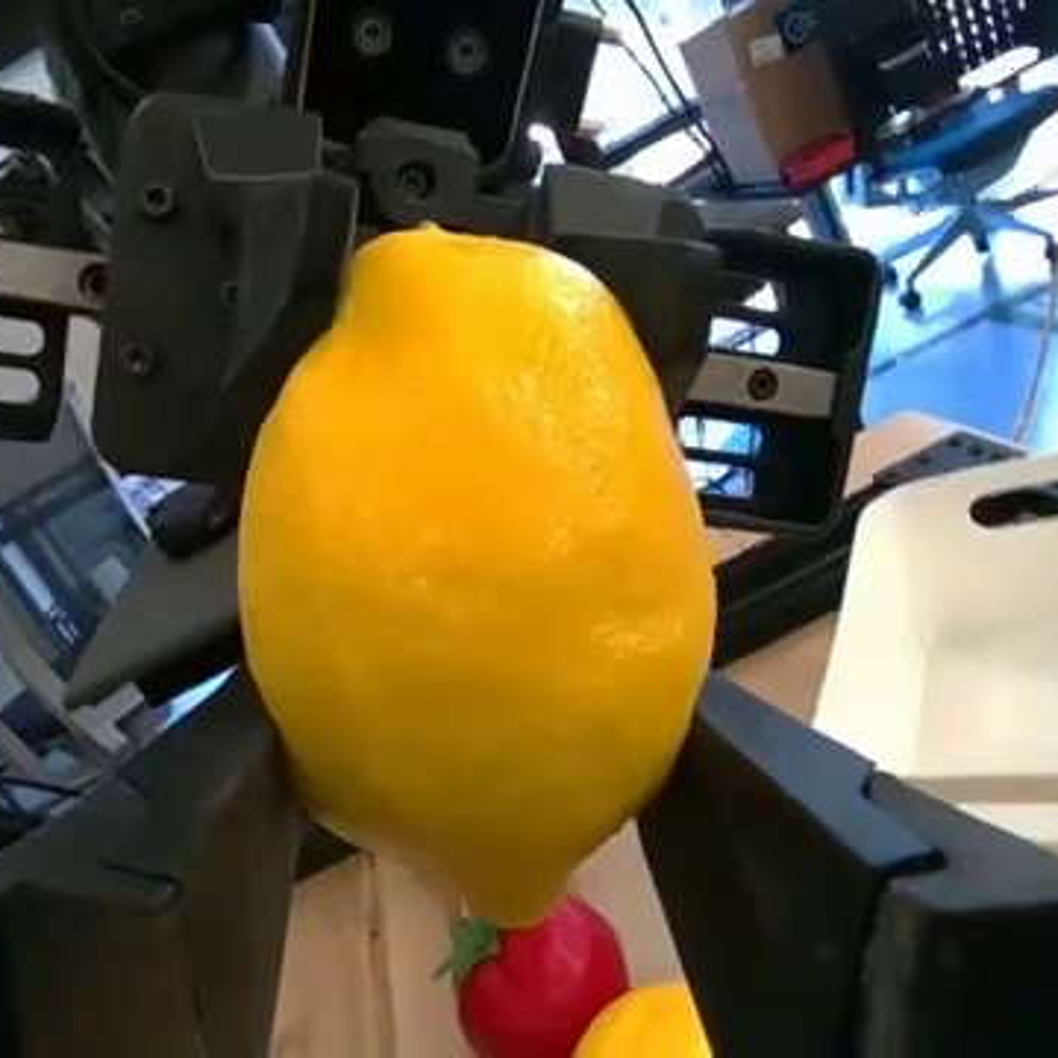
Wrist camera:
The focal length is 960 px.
The yellow fruit at <480, 603>: how wide?
=> 46 millimetres
Please identify which of the red fruit at <539, 974> and the yellow fruit at <480, 603> is nearest the camera.
=> The yellow fruit, by the look of it.
